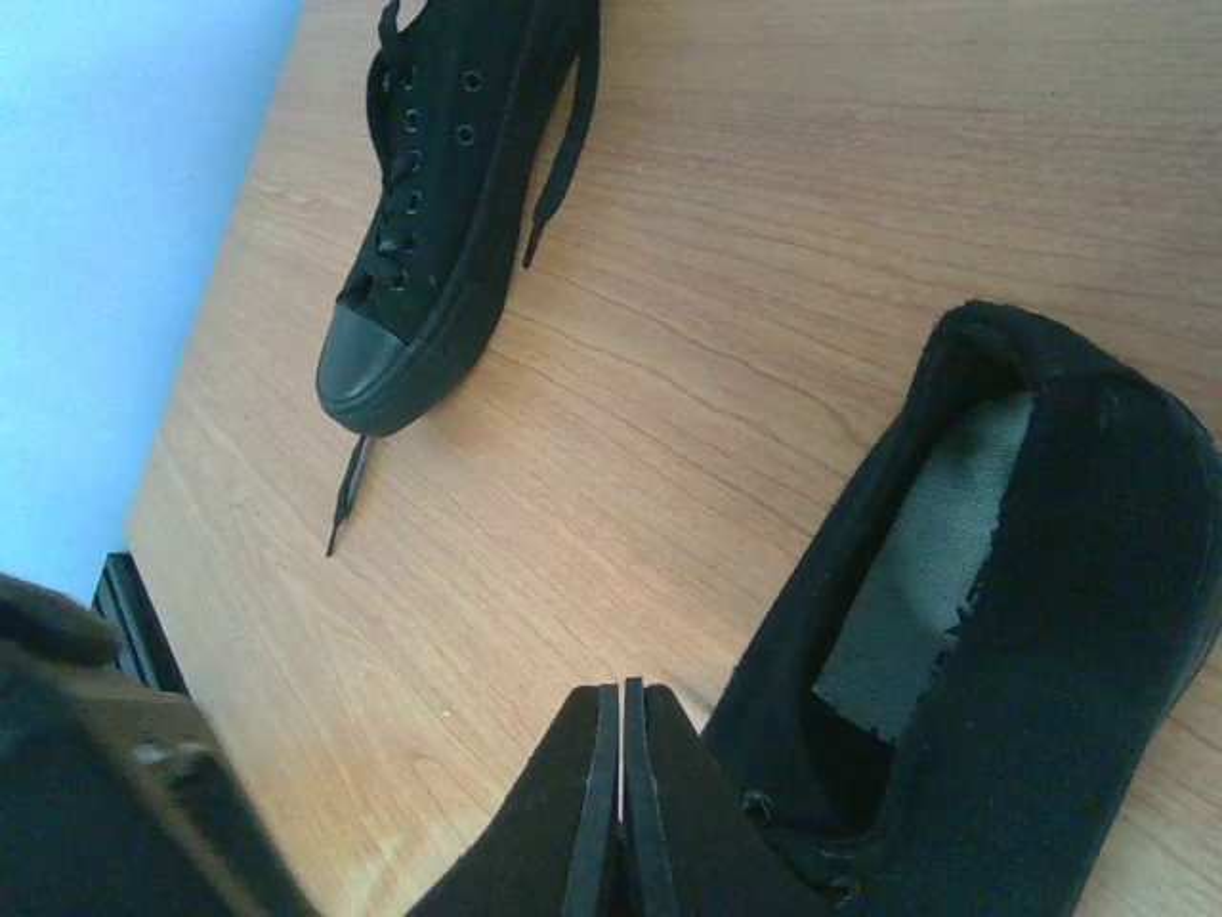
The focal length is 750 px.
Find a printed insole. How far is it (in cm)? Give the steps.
Position in the image: (898, 631)
Opposite edges: (853, 723), (1018, 393)
Size in pixels = √((1018 − 853)² + (723 − 393)²) = 369 px
Physical size ≈ 8.0 cm
Distance from the camera = focal length × physical size / size in pixels = 750 × 8.0 / 369 = 16.3 cm
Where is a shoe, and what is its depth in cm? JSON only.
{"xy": [951, 688], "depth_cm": 12.9}
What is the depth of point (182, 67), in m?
0.583
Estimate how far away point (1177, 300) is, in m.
0.159
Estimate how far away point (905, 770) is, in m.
0.129
